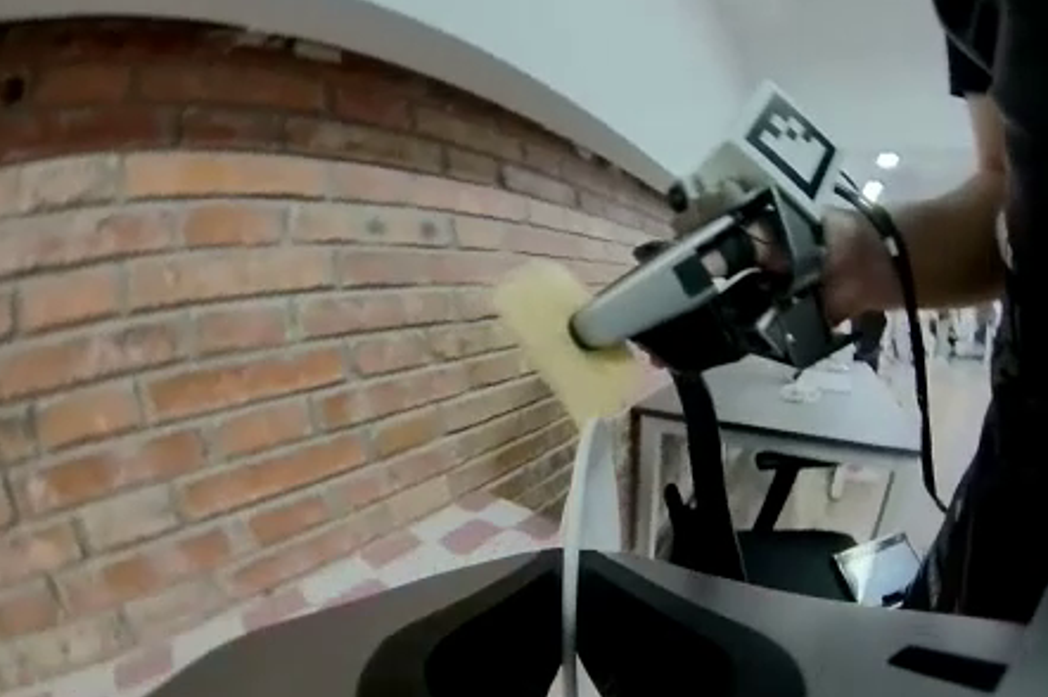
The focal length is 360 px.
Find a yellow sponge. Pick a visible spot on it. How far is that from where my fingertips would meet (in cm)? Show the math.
Where the fingertips would meet: pixel (590, 537), depth ≈ 11.0 cm
Yellow sponge: pixel (539, 295), depth ≈ 18.3 cm
Forward = object depth − fingertip depth = 18.3 − 11.0 = 7.3 cm
Right of the fingertips ≈ -2.2 cm
Down from the fingertips ≈ -9.4 cm
Total distance = √(forward² + right² + down²) = √(7.3² + (-2.2)² + (-9.4)²) = 12.1 cm
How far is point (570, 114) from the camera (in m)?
0.573
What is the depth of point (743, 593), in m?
0.073
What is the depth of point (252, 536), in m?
0.323
